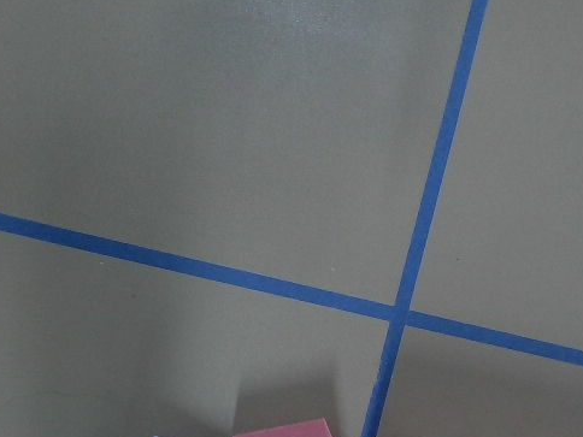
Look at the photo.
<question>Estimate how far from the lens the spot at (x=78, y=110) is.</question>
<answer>~326 mm</answer>
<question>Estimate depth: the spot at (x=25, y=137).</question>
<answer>~323 mm</answer>
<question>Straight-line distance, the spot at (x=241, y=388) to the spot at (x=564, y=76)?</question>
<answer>~284 mm</answer>
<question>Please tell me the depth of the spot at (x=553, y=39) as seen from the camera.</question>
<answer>~355 mm</answer>
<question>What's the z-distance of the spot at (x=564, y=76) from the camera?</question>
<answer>~357 mm</answer>
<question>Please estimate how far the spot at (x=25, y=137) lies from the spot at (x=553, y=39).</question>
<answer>~328 mm</answer>
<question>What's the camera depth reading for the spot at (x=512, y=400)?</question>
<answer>~359 mm</answer>
